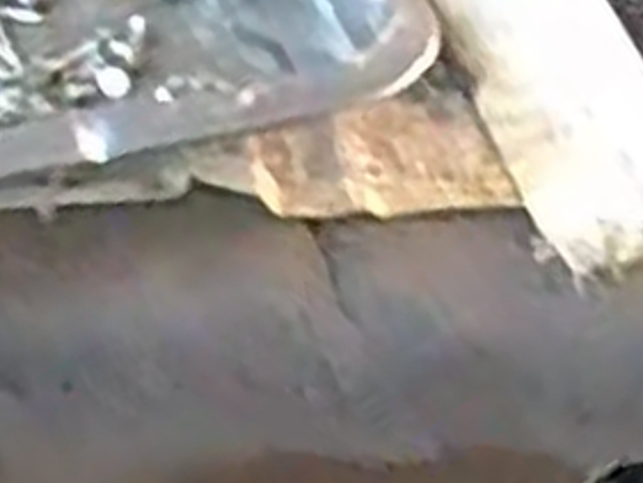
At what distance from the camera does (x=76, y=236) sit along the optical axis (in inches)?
14.74

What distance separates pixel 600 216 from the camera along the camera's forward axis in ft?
1.32

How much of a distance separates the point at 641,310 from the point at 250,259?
9.3 cm

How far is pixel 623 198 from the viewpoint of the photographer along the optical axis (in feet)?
1.33

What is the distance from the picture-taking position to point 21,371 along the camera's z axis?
0.37 metres

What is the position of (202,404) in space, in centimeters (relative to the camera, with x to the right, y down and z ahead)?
(-2.8, 3.9, 37.7)

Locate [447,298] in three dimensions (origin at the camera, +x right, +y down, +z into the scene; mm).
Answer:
(30, 14, 389)

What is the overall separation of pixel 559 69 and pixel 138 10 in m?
0.11

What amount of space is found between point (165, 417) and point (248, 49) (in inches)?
4.00

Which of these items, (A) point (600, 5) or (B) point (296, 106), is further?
(A) point (600, 5)

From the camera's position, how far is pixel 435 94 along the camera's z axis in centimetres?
43.1

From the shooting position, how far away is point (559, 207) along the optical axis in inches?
16.01

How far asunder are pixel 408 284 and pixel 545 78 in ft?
0.26

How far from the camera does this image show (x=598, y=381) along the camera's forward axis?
1.303 feet

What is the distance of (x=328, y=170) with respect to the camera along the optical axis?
407mm

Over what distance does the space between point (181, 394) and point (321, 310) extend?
3.9cm

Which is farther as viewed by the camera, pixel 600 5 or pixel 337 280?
pixel 600 5

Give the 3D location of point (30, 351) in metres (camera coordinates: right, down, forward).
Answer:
(-0.068, 0.026, 0.366)

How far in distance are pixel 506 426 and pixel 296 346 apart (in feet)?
0.20

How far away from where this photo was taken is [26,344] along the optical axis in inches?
14.34
